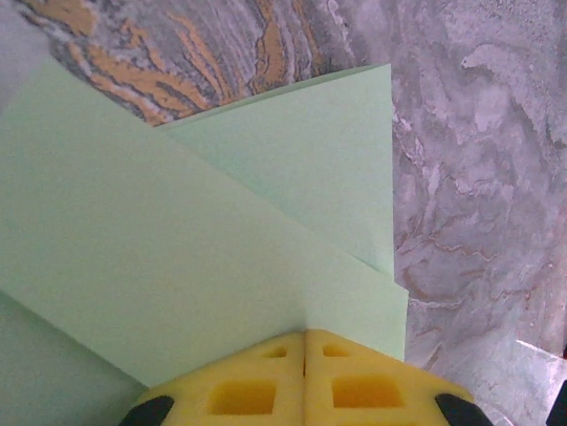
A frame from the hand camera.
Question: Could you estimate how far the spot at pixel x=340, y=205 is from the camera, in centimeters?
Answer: 9 cm

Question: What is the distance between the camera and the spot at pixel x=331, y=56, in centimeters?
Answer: 8 cm

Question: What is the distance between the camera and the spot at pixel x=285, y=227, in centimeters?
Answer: 8 cm

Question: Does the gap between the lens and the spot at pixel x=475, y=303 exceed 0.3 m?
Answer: No

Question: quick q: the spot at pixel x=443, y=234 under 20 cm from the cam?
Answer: Yes

